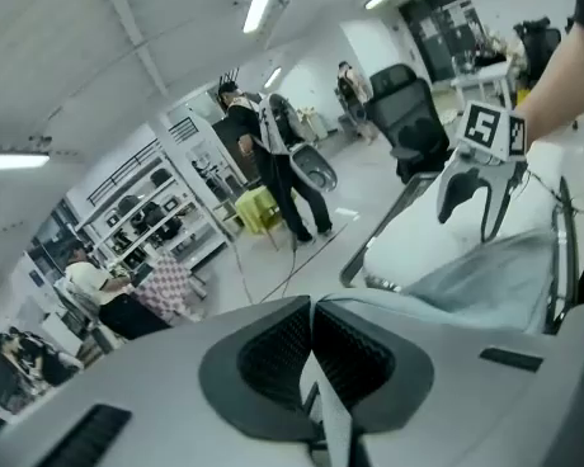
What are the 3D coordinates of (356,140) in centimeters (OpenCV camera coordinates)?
(149.4, -218.2, 397.6)

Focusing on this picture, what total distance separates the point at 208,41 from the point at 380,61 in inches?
131.64

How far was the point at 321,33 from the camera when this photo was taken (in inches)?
102.43

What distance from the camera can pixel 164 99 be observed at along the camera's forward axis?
2495 mm

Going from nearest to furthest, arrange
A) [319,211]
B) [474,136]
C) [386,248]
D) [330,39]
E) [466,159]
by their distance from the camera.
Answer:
1. [474,136]
2. [466,159]
3. [386,248]
4. [319,211]
5. [330,39]

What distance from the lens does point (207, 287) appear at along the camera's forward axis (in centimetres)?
257.2

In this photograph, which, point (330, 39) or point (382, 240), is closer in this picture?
point (382, 240)

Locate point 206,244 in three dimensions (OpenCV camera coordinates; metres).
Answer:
(-1.544, 0.219, 3.380)

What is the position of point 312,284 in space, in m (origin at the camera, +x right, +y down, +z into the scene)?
(0.171, 0.436, 1.604)

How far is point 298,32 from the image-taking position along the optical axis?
2656 mm

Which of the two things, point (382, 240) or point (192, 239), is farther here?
point (192, 239)

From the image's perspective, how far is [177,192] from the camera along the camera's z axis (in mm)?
2938

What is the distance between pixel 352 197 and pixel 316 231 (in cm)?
64.2

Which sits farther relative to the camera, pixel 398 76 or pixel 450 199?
pixel 398 76

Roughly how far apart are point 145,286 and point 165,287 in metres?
0.206

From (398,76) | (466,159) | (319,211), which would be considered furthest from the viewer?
(319,211)

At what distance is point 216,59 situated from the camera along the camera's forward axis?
249.0 cm

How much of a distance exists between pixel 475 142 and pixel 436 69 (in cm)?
609.4

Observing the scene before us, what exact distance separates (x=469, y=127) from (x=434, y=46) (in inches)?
237.16

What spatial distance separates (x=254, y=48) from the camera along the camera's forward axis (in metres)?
2.624

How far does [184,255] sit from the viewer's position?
3581 millimetres

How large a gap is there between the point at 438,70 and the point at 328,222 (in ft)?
17.861

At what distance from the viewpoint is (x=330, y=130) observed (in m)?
4.692
